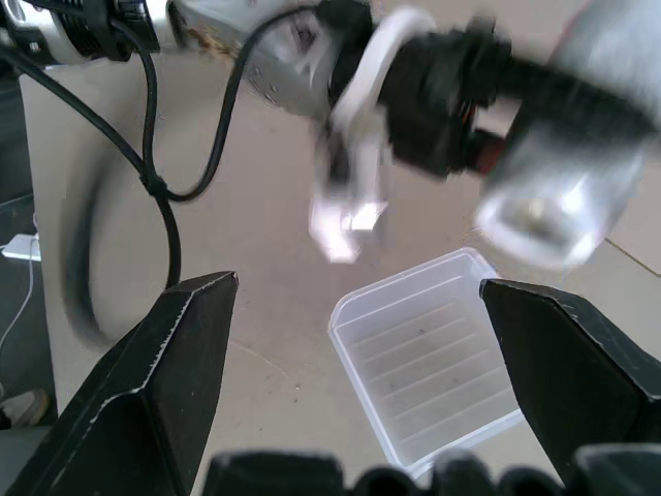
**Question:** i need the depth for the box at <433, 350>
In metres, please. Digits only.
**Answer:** 0.266

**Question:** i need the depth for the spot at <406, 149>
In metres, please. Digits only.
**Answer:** 0.183

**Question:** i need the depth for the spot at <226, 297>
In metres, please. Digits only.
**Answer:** 0.096

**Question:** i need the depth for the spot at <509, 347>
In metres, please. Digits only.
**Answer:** 0.091

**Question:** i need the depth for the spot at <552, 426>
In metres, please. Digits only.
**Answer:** 0.076

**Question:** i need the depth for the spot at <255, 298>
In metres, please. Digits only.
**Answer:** 0.304

